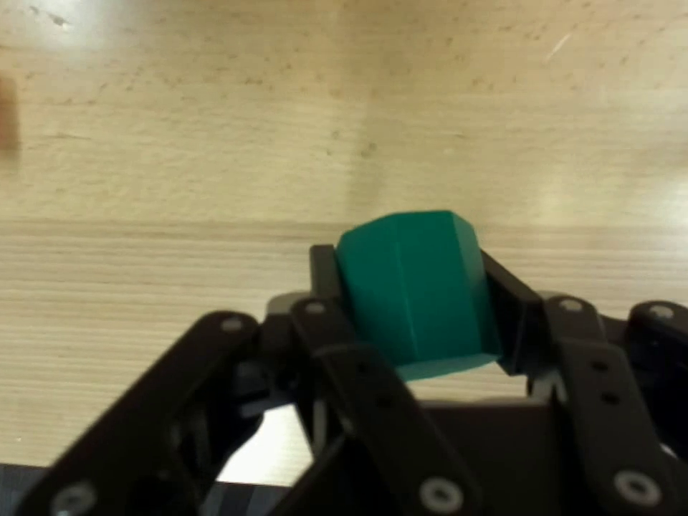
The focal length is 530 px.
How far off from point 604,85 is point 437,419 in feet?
0.424

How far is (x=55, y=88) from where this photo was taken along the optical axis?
0.606ft

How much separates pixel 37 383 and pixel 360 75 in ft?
0.642

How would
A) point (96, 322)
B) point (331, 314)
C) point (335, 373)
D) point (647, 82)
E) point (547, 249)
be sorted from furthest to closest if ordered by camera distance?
point (96, 322), point (547, 249), point (647, 82), point (331, 314), point (335, 373)

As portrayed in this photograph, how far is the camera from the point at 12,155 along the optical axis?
196 mm

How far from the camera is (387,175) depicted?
7.22 inches

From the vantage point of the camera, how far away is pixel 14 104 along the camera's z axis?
7.41 inches

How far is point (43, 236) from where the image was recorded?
0.678 ft

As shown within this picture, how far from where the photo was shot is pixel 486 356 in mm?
136

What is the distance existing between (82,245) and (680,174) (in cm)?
21.6

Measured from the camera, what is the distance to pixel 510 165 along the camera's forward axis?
0.586 ft

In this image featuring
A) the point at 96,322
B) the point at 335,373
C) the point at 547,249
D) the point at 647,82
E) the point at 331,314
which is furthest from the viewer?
the point at 96,322

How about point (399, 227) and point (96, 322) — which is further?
point (96, 322)

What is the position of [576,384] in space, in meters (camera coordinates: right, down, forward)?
(0.040, 0.022, 0.092)

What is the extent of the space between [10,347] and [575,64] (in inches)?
9.80

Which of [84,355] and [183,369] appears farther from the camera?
[84,355]

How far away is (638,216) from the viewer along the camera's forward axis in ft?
0.593

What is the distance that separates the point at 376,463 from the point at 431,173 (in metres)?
0.125

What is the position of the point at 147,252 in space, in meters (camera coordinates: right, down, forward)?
(-0.077, -0.002, 0.204)

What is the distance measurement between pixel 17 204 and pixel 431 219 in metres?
0.164

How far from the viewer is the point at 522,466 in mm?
82

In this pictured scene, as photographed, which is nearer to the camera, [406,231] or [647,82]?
[406,231]

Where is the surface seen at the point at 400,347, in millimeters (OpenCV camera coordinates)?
(14, 22, 131)
